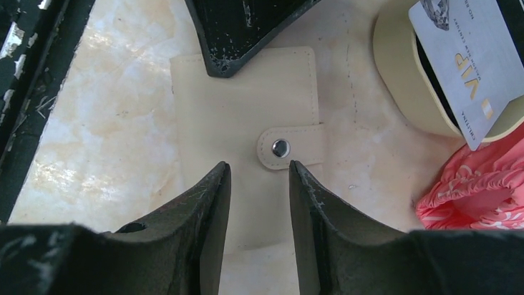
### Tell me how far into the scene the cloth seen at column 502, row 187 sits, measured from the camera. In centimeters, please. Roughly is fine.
16 cm

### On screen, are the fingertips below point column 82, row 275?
no

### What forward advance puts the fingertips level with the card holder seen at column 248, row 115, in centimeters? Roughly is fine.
3 cm

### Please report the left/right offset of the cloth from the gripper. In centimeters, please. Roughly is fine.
12 cm to the right

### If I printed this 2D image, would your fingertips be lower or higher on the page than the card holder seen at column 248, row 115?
lower

